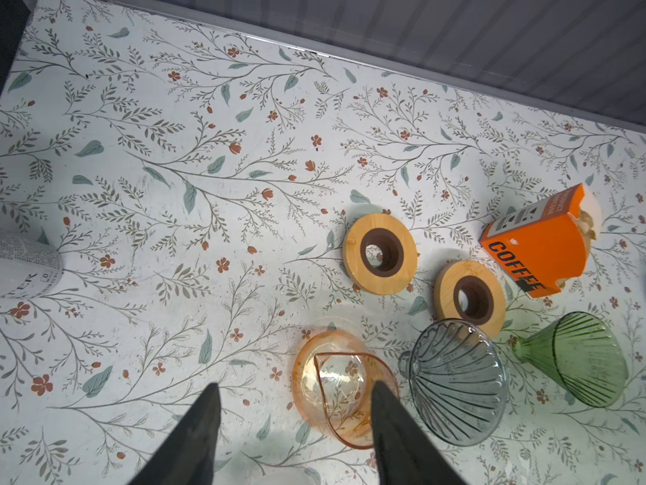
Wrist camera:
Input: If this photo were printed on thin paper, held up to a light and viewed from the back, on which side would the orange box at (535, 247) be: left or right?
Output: Left.
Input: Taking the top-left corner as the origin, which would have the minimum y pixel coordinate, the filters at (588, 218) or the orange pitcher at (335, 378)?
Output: The filters.
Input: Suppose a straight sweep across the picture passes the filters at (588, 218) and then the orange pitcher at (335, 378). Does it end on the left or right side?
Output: Left.
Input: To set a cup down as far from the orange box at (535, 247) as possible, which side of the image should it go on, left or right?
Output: Left.
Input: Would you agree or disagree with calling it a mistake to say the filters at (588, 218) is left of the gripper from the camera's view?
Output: Agree.
